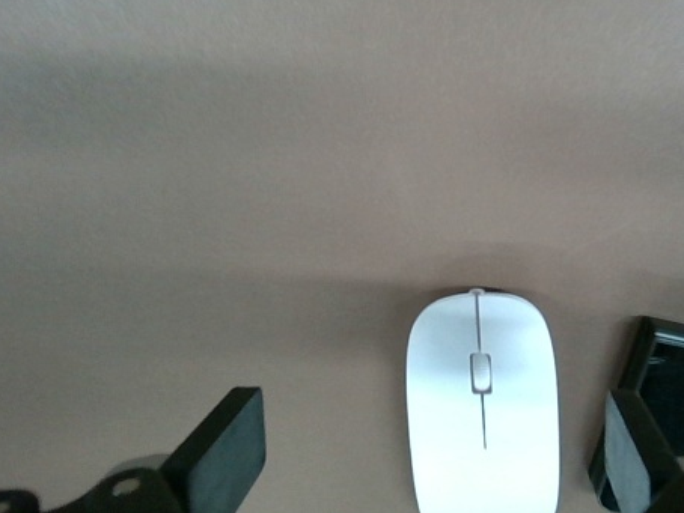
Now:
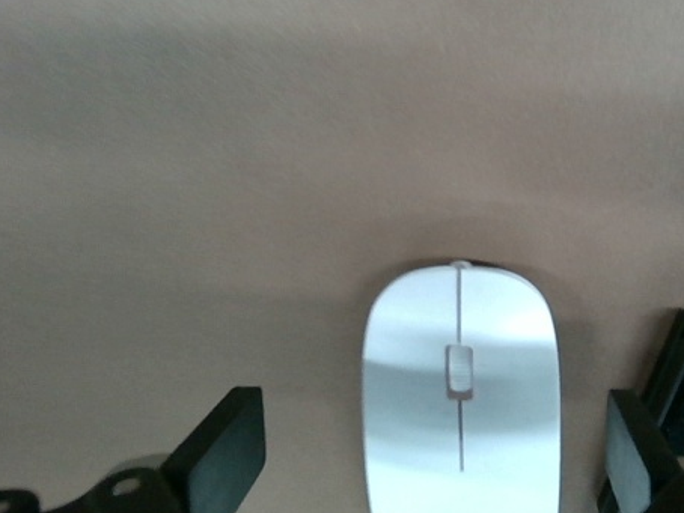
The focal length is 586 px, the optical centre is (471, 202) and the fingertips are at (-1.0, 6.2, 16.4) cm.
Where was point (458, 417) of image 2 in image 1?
[481, 407]
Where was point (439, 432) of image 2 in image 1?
[467, 420]
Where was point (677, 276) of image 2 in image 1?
[640, 291]
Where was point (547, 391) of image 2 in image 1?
[548, 388]
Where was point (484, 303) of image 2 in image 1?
[497, 319]
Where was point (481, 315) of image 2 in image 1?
[495, 329]
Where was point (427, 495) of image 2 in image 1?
[459, 470]
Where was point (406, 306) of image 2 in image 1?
[437, 325]
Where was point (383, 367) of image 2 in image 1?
[423, 372]
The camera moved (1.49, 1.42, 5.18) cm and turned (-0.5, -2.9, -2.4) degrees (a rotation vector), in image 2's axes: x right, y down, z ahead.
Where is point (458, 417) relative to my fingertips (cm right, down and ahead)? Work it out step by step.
In image 1: (481, 407)
Lens distortion: small
Without the rotation = (481, 407) rotated by (0.5, 2.9, 2.4) degrees = (502, 402)
Parallax in x = 502 − 458 = 44 px
Pixels from centre = 502 − 471 = 31 px
Depth = (focal length × move right − pixels from centre × move ahead) ÷ parallax = (586 × 1.49 − 31 × 5.18) ÷ 44 = (873.14 − 160.58) ÷ 44 = 712.56 ÷ 44 = 16.2 cm
Right of the camera = (x − centre x) × depth ÷ focal length = (458 − 471) × 16.2 ÷ 586 = -0.4 cm
Down from the camera = (y − centre y) × depth ÷ focal length = (417 − 202) × 16.2 ÷ 586 = 5.9 cm
From the fingertips = (right, down, depth) − fingertips = (-0.4, 5.9, 16.2) − (-1.0, 6.2, 16.4) = (0.6, -0.3, -0.2) cm
Between the fingers? yes
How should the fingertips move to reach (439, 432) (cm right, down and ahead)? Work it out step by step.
In image 1: (467, 420)
Lens distortion: small
Without the rotation = (467, 420) rotated by (0.5, 2.9, 2.4) degrees = (488, 415)
Parallax in x = 488 − 439 = 49 px
Pixels from centre = 488 − 471 = 17 px
Depth = (focal length × move right − pixels from centre × move ahead) ÷ parallax = (586 × 1.49 − 17 × 5.18) ÷ 49 = (873.14 − 88.06) ÷ 49 = 785.08 ÷ 49 = 16.0 cm
Right of the camera = (x − centre x) × depth ÷ focal length = (439 − 471) × 16.0 ÷ 586 = -0.9 cm
Down from the camera = (y − centre y) × depth ÷ focal length = (432 − 202) × 16.0 ÷ 586 = 6.3 cm
From the fingertips = (right, down, depth) − fingertips = (-0.9, 6.3, 16.0) − (-1.0, 6.2, 16.4) = (0.1, 0.1, -0.4) cm
Between the fingers? yes
